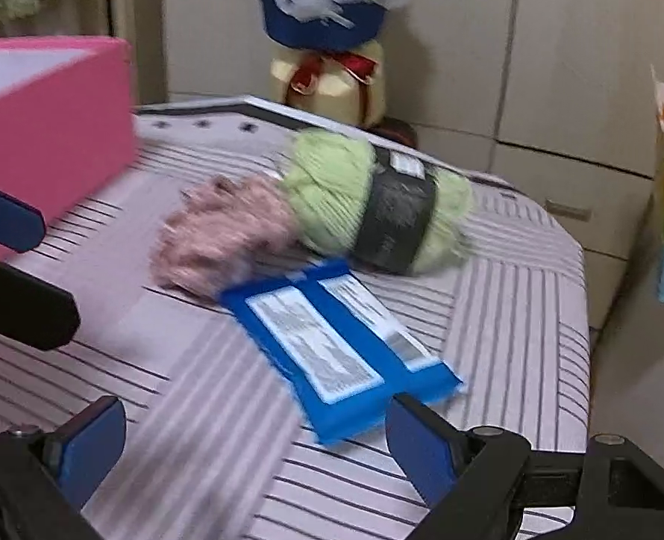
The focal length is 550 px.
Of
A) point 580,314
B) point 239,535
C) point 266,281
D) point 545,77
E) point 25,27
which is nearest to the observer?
point 239,535

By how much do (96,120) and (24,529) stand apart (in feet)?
1.32

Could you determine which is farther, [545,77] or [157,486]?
[545,77]

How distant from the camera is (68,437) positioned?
3.82 inches

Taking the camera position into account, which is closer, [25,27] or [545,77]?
[545,77]

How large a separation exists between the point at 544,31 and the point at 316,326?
886 mm

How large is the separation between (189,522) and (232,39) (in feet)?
3.47

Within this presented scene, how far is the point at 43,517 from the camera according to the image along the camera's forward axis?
0.198 ft

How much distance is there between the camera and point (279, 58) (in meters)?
0.90

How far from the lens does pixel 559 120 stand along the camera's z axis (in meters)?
1.00

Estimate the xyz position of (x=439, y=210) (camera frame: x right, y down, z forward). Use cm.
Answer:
(6.7, -3.7, 34.3)

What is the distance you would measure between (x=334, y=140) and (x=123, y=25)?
114.8cm

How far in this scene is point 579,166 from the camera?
104.1cm

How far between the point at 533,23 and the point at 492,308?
2.585 feet

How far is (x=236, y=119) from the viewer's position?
586 millimetres

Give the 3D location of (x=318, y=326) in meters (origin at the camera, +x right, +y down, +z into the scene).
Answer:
(-0.007, 0.030, 0.292)

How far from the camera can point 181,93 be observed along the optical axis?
46.04 inches

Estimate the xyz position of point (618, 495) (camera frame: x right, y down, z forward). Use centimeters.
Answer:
(5.1, 3.8, 8.1)

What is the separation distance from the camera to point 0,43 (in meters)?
0.45

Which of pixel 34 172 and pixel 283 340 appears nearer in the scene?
pixel 283 340

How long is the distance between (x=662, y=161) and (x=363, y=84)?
1.566 ft

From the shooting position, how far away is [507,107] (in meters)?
1.02

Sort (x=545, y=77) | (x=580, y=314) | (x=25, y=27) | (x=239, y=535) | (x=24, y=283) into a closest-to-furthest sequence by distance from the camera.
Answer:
(x=24, y=283) → (x=239, y=535) → (x=580, y=314) → (x=545, y=77) → (x=25, y=27)
